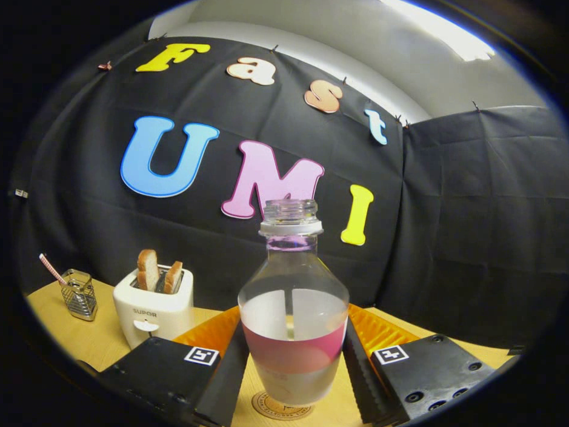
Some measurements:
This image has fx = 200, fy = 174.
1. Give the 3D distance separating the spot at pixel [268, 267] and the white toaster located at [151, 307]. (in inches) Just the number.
9.3
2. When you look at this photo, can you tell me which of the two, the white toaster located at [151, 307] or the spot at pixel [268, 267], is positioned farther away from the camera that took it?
white toaster located at [151, 307]
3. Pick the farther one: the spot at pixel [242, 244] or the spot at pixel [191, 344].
spot at pixel [242, 244]
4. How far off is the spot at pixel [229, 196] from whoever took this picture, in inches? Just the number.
23.7
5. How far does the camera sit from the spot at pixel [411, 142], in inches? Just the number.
42.4
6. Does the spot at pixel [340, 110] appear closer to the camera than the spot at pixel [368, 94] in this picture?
yep
